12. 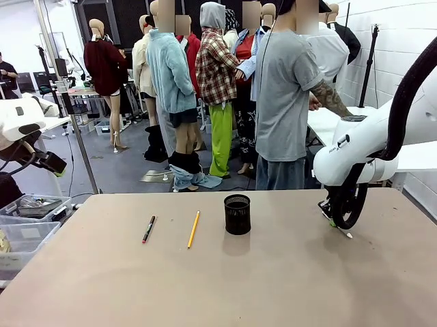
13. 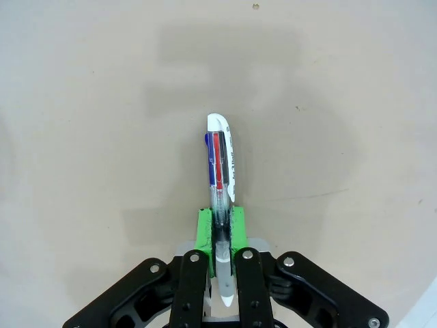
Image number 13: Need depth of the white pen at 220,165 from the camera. The picture puts the white pen at 220,165 at a depth of 5 inches.
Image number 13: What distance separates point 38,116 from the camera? Looking through the camera, point 38,116 is about 5 inches away.
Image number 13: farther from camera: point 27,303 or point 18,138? Comparing point 18,138 and point 27,303, the more distant object is point 27,303.
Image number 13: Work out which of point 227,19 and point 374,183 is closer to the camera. In the comparison between point 227,19 and point 374,183, the closer to the camera is point 227,19.
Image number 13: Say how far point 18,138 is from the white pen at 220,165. A straight line from point 18,138 to the white pen at 220,165 would be 5 inches long.
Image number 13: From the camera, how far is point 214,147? The range from the camera to point 214,147 is 5 inches.
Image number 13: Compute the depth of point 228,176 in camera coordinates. Point 228,176 lies at roughly 5 inches from the camera.
